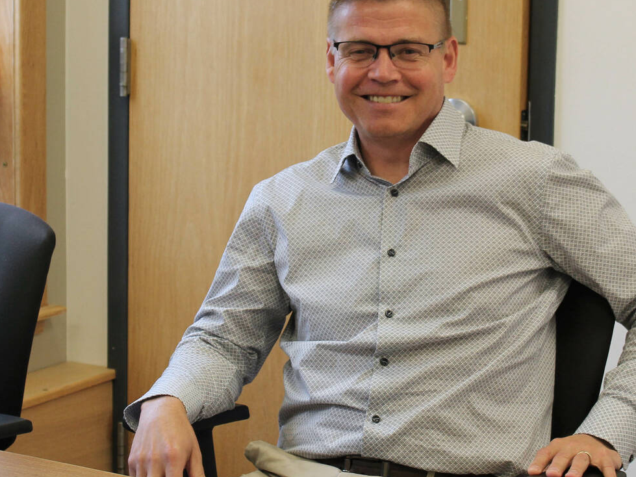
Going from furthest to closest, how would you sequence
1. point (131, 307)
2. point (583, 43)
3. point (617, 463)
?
point (131, 307) → point (583, 43) → point (617, 463)

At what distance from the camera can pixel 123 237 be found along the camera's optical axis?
295 centimetres

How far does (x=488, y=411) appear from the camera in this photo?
1763 millimetres

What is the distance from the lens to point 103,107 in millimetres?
2923

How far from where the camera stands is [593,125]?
2483mm

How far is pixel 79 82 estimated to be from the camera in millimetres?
2904

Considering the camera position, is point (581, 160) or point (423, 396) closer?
point (423, 396)

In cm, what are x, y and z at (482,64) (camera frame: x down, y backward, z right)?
(-35, -253, 33)

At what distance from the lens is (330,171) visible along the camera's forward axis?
192cm

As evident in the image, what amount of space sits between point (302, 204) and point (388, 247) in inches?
6.1

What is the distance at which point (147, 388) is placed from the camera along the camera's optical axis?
2.94 meters

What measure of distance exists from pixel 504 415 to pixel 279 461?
33 centimetres

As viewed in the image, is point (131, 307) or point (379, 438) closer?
point (379, 438)

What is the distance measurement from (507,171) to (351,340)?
13.1 inches

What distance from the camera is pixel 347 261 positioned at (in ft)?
6.11

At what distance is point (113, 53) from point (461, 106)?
86cm

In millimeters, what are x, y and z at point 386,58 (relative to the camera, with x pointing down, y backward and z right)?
(-260, -1795, 99)

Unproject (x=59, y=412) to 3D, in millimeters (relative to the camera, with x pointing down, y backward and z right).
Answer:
(394, -2871, -587)

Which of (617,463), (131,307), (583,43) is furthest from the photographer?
(131,307)

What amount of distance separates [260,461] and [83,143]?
131cm

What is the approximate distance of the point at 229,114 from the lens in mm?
2785

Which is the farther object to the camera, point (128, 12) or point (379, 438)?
point (128, 12)

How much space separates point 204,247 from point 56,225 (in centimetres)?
37
